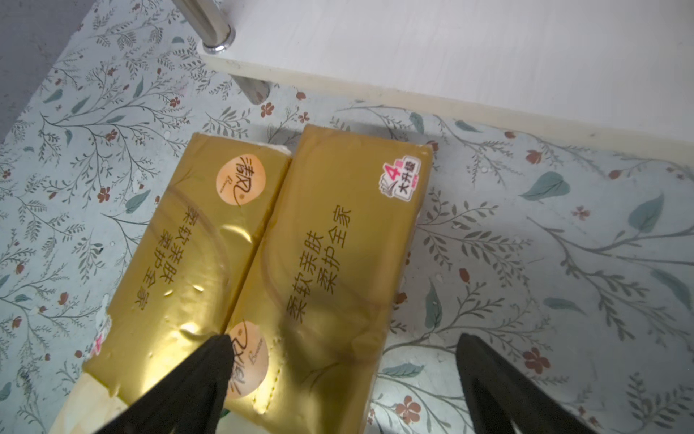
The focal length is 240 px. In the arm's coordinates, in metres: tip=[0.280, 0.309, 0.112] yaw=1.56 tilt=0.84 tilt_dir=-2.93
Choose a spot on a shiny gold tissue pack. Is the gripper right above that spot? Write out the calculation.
Shiny gold tissue pack: at (304, 320)
Going straight down, the gripper lands at: (355, 344)
Error right in the picture ~ -0.024 m
Error up in the picture ~ 0.010 m
Picture right, in the arm's axes = (cos(yaw), sin(yaw)) = (cos(1.56), sin(1.56)) = (0.011, 1.000)
Picture up, in the arm's axes = (-sin(yaw), cos(yaw)) = (-1.000, 0.011)
Move = error right * picture right + error up * picture up = -0.024 * (0.011, 1.000) + 0.010 * (-1.000, 0.011) = (-0.010, -0.024) m
Goal = tip + move = (0.280, 0.309) + (-0.010, -0.024) = (0.270, 0.285) m
Distance to move = sqrt((-0.010)**2 + (-0.024)**2) = 0.026 m
Lined up (within 0.02 m)? 0.026 >= 0.02, so no
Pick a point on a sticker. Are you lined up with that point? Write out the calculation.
Sticker: at (242, 174)
Going straight down, the gripper lands at: (355, 344)
Error right in the picture ~ -0.071 m
Error up in the picture ~ 0.088 m
Picture right, in the arm's axes = (cos(yaw), sin(yaw)) = (cos(1.56), sin(1.56)) = (0.011, 1.000)
Picture up, in the arm's axes = (-sin(yaw), cos(yaw)) = (-1.000, 0.011)
Move = error right * picture right + error up * picture up = -0.071 * (0.011, 1.000) + 0.088 * (-1.000, 0.011) = (-0.089, -0.070) m
Goal = tip + move = (0.280, 0.309) + (-0.089, -0.070) = (0.191, 0.239) m
Distance to move = sqrt((-0.089)**2 + (-0.070)**2) = 0.113 m
Lined up (within 0.02 m)? 0.113 >= 0.02, so no
